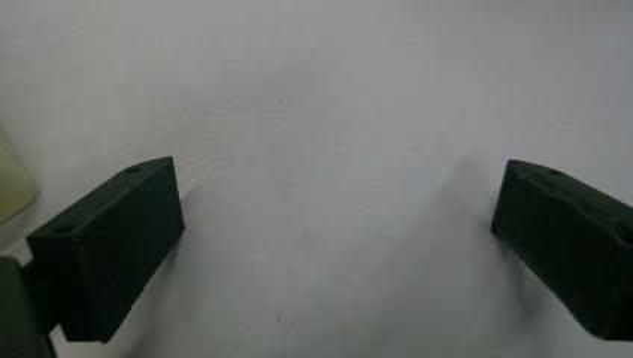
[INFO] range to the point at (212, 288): 0.089 m.
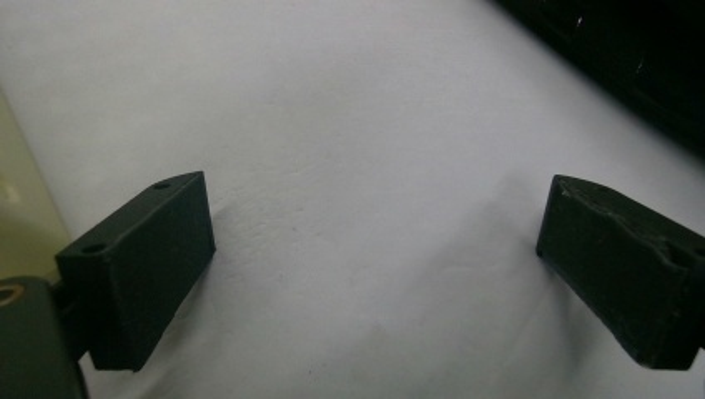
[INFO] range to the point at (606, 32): 0.117 m.
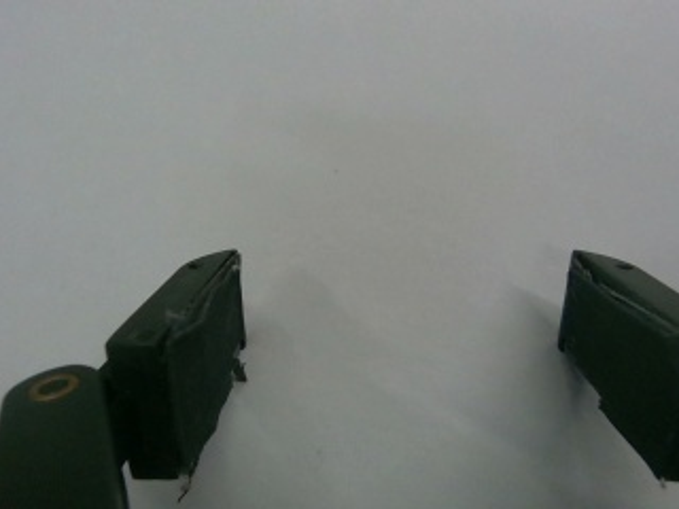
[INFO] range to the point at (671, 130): 0.137 m.
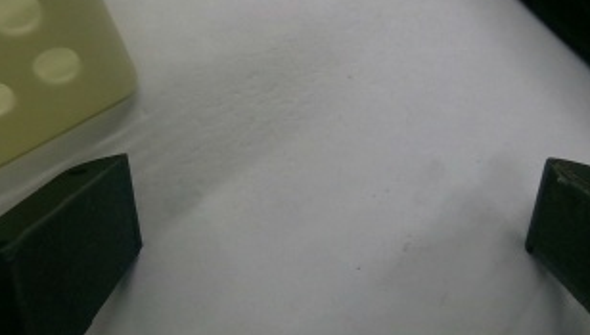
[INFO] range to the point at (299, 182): 0.103 m.
